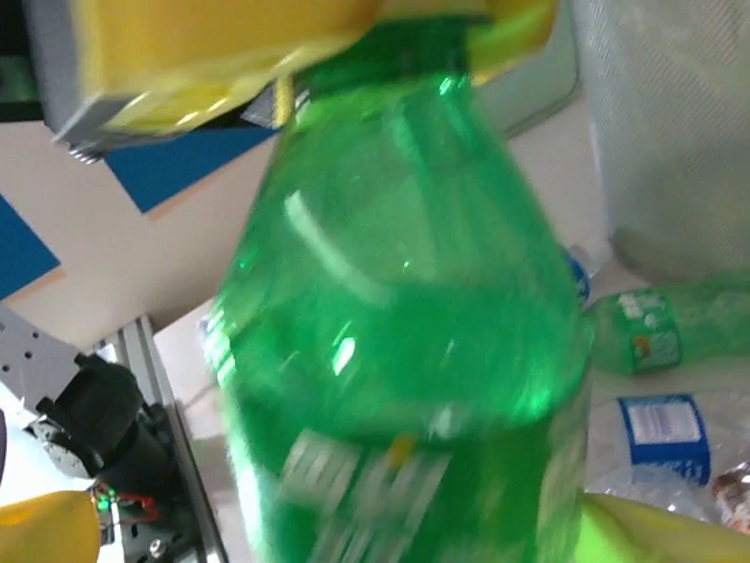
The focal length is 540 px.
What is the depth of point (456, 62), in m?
0.069
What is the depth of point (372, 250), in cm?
6.8
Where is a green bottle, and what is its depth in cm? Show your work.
Pixel: (653, 328)
Edge pixels: (673, 285), (686, 362)
Apparent size = sqrt((686 - 673)^2 + (362 - 285)^2) = 78 px
Actual size: about 5.5 cm
Depth = focal length * actual size / apparent size = 540 * 5.5 / 78 = 38.1 cm
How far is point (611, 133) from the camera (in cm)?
41.3
